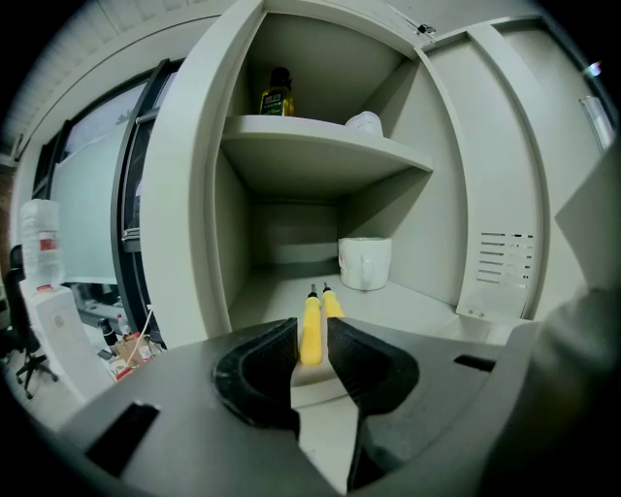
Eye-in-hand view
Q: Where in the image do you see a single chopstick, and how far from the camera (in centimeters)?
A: The camera can't see the single chopstick from here.
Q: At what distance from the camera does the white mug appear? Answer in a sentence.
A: The depth of the white mug is 23.2 centimeters.
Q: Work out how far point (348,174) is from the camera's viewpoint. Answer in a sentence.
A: Point (348,174) sits 23.8 centimeters from the camera.
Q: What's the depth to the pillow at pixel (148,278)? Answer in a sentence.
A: I can't find the pillow in this picture.
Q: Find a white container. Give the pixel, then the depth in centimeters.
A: (365,122), 18.0 centimeters
